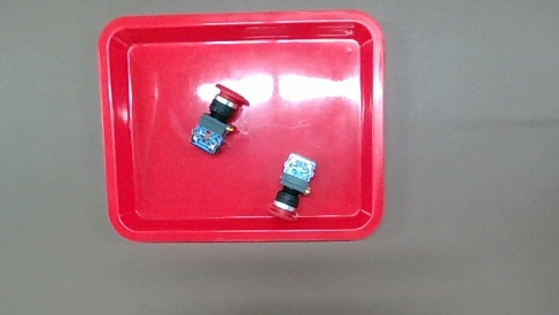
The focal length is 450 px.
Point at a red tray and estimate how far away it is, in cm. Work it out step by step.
Position in the image: (156, 161)
Edges: (103, 131), (382, 124)
Size in pixels = sqrt((382 - 103)^2 + (131 - 124)^2) = 279 px
Actual size: about 33.1 cm
Depth = focal length * actual size / size in pixels = 450 * 33.1 / 279 = 53.4 cm
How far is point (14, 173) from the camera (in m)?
0.566
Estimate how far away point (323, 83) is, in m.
0.542
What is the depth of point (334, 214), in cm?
56.1
